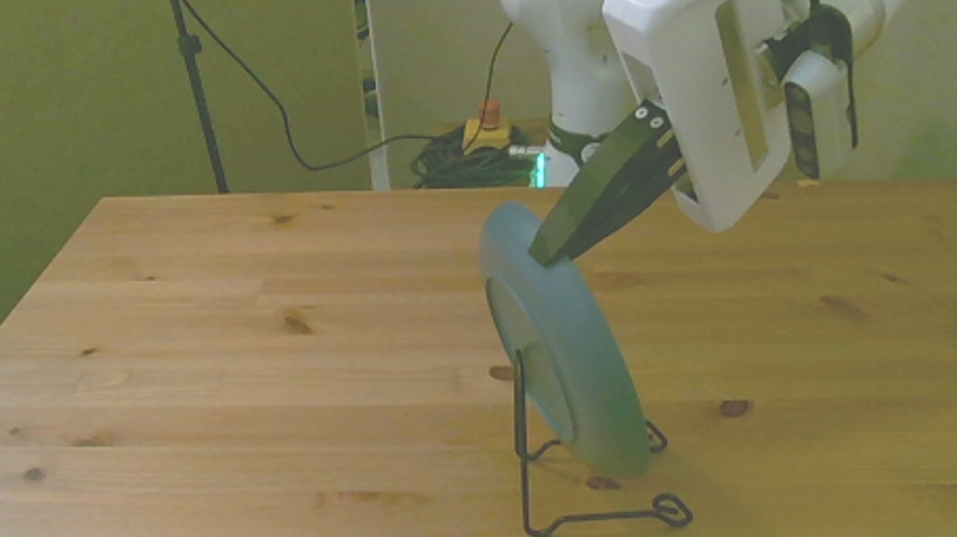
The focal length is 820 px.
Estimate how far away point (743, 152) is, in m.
0.480
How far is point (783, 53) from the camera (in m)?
0.433
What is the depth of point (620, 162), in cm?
44.1
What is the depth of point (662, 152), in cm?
44.5
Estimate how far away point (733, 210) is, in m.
0.510
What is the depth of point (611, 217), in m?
0.451
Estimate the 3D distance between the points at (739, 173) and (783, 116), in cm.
4.1
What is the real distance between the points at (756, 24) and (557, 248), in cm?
15.3
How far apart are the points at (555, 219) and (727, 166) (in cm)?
11.2
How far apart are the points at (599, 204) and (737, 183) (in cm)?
11.0
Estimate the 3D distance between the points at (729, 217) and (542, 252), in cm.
14.1
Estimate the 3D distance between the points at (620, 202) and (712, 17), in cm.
10.7
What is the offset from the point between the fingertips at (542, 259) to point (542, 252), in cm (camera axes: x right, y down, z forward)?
-0.1, -0.4, -0.7
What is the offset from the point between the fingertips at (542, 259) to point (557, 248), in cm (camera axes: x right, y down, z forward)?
0.7, -0.6, -1.2
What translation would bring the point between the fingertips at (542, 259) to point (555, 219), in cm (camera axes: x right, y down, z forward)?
0.7, -2.2, -0.4
